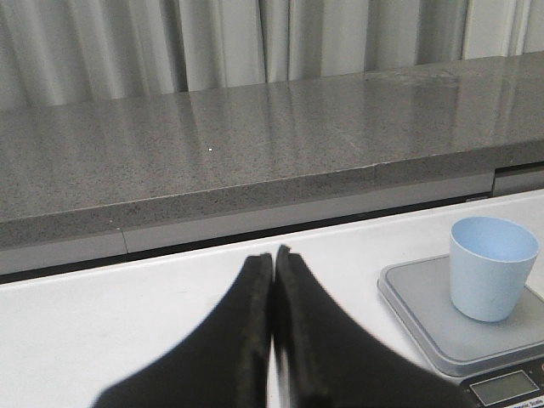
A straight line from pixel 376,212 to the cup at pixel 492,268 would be 0.301 meters long.
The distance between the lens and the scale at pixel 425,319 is 0.421 meters.
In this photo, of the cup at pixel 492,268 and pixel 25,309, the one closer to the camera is the cup at pixel 492,268.
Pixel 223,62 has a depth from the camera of 1.127 meters.
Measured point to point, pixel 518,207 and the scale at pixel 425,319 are 0.353 meters apart.
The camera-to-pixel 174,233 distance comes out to 0.603 meters.
